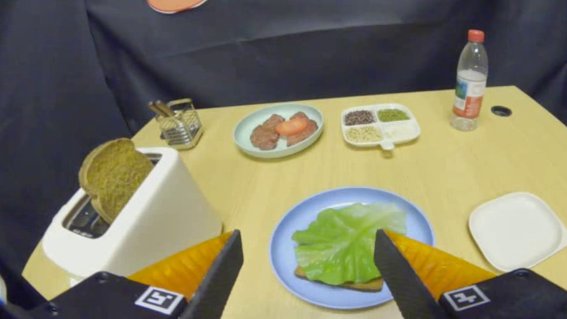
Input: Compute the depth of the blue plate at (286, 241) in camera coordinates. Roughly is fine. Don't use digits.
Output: three hundred thirty-five millimetres
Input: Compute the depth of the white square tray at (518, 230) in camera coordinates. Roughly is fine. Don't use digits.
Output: two hundred thirty-seven millimetres
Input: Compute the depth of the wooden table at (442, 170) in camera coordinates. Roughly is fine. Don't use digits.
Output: three hundred eighty-four millimetres
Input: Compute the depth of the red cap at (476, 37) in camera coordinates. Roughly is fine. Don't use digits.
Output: three hundred thirty millimetres
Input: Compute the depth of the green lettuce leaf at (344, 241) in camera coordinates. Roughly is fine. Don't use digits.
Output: three hundred three millimetres
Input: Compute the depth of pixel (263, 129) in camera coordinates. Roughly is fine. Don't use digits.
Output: five hundred eighty-eight millimetres
